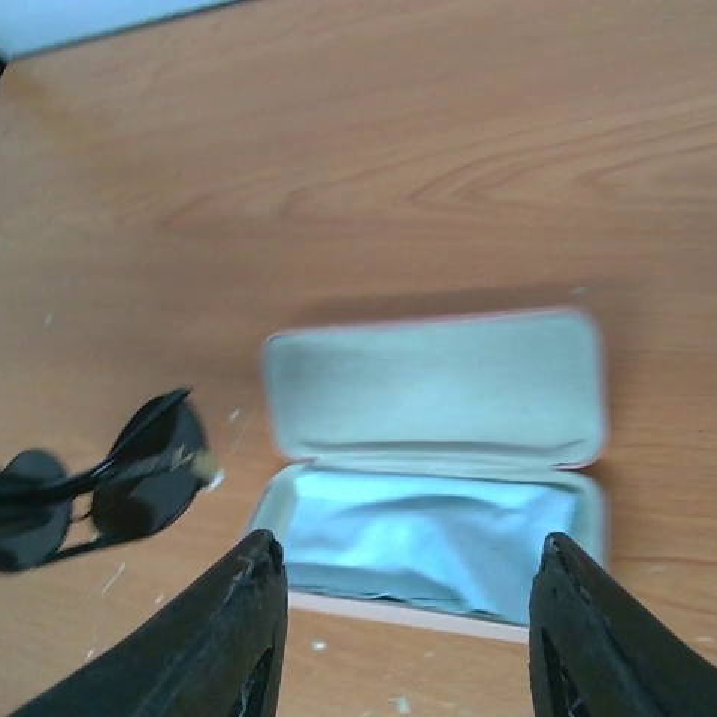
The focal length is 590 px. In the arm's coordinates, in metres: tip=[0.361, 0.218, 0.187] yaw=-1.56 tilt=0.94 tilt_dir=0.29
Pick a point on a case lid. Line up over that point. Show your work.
Case lid: at (501, 389)
Going straight down, the gripper lands at: (563, 585)
Error right in the picture ≈ -0.016 m
Error up in the picture ≈ 0.082 m
Picture right, in the arm's axes = (cos(yaw), sin(yaw)) = (cos(-1.56), sin(-1.56)) = (0.011, -1.000)
Picture up, in the arm's axes = (-sin(yaw), cos(yaw)) = (1.000, 0.011)
Move = error right × picture right + error up × picture up = -0.016 × (0.011, -1.000) + 0.082 × (1.000, 0.011) = (0.082, 0.017) m
Target = tip + move = (0.361, 0.218) + (0.082, 0.017) = (0.443, 0.235) m
Length of the move = √(0.082² + 0.017²) = 0.084 m
Lined up already (within 0.02 m)? 0.084 ≥ 0.02, so no
